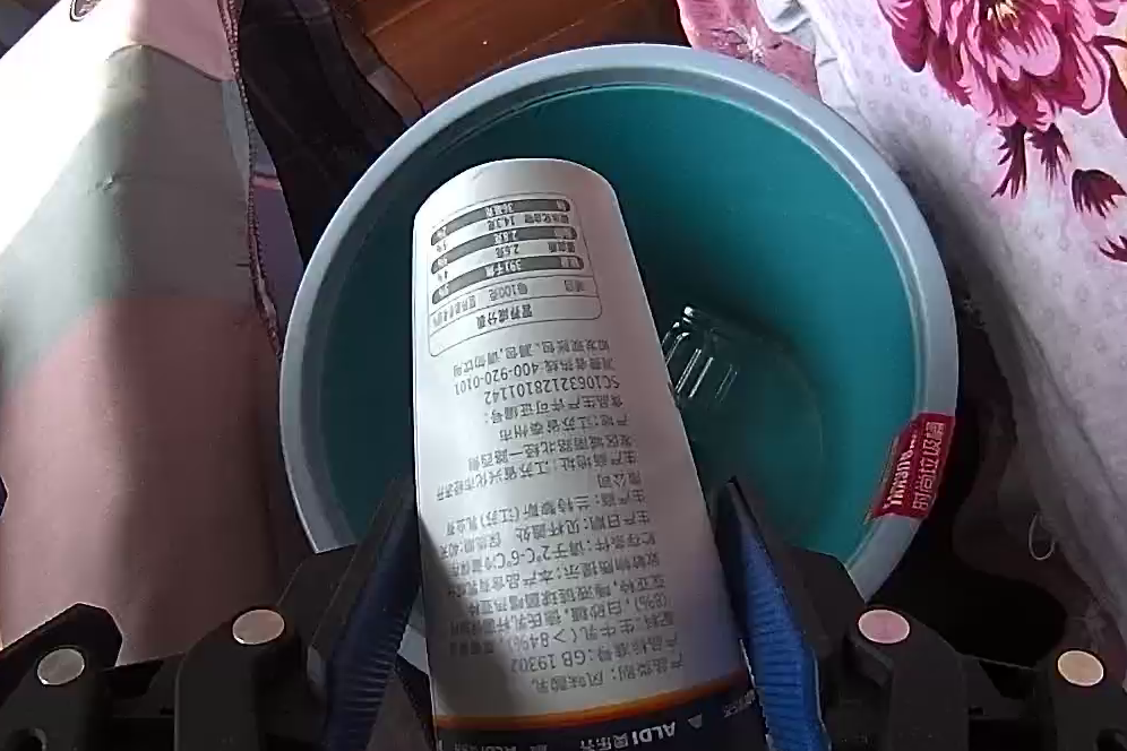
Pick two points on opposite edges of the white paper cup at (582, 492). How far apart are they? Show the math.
True size ≈ 4.4 cm
Edge pixels: (416, 501), (699, 486)
Apparent size = √((699 - 416)² + (501 - 486)²) = 283 px
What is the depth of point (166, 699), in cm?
6.5
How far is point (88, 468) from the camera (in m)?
0.200
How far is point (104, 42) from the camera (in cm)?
29.1
